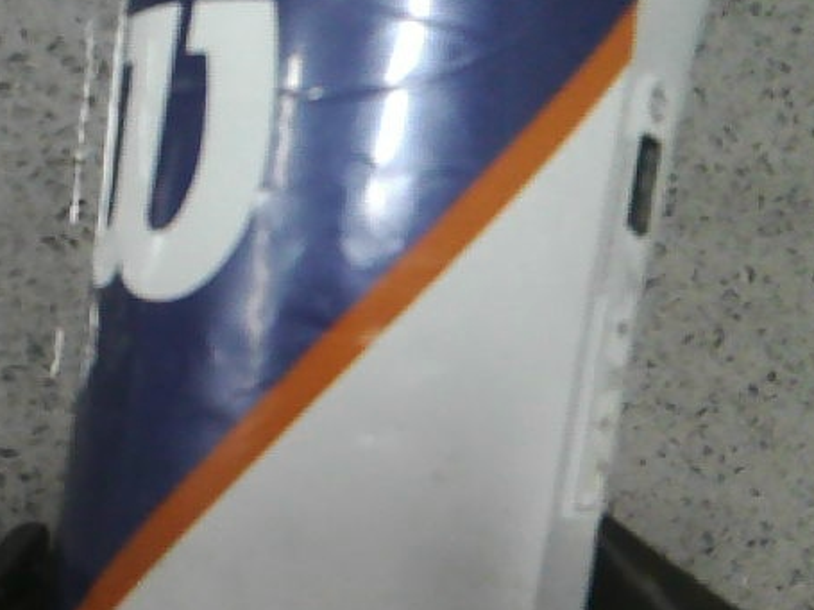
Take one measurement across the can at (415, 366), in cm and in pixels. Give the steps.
Physical span ≈ 5.2 cm
Endpoints: (98, 326), (620, 392)
Apparent span = √((620 − 98)² + (392 − 326)²) = 526 px
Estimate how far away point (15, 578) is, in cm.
9.6
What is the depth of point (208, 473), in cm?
7.4
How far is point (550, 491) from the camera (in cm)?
8.1
